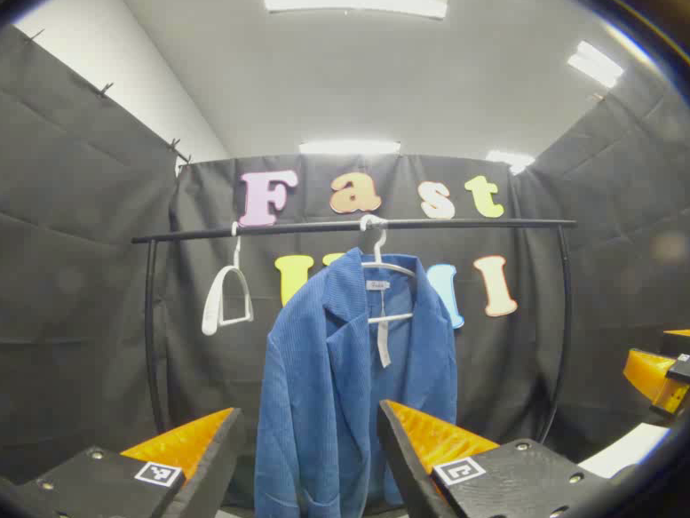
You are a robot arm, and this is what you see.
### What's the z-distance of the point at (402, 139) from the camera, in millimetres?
2807 mm.

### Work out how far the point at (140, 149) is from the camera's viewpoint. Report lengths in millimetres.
944 mm.

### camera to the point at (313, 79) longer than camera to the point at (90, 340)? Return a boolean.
True

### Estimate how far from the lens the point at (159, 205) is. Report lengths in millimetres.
1081 mm.

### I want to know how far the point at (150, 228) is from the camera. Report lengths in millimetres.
1001 mm.

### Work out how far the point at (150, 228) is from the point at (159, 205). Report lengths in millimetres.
157 mm.

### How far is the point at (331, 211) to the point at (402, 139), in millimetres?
2098 mm.

